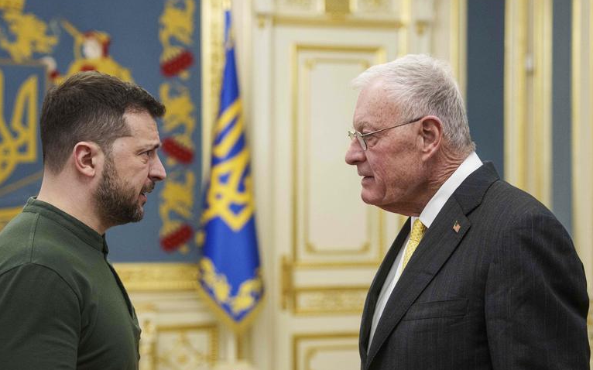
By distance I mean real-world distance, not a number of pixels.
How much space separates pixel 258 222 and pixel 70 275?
11.3 ft

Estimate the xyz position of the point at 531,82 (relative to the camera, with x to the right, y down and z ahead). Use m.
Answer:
(1.63, -0.71, 5.16)

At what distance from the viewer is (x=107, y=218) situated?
1538 millimetres

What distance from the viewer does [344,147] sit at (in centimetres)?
491

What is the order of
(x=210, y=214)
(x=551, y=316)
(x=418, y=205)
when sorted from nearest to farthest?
(x=551, y=316)
(x=418, y=205)
(x=210, y=214)

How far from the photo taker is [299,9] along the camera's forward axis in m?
4.90

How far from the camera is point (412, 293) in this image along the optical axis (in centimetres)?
160

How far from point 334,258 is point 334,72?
1.24 m

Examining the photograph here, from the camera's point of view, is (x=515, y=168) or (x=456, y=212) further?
(x=515, y=168)

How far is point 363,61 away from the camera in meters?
5.00

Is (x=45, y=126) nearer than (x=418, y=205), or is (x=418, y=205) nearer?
(x=45, y=126)

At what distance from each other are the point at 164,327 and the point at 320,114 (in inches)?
67.2

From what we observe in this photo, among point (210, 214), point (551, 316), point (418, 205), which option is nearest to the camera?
point (551, 316)

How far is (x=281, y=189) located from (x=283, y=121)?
442mm

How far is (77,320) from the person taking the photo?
1.32m

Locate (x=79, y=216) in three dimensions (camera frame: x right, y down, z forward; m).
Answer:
(-0.44, 0.06, 1.50)

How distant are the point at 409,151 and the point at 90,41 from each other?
331 centimetres

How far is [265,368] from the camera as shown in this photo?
15.6 feet

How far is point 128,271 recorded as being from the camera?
4.61 m

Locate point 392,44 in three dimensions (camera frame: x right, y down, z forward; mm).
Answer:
(648, -953, 5024)

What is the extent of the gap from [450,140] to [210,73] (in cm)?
318

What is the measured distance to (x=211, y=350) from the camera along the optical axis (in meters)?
4.69

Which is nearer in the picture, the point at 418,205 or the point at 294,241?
the point at 418,205
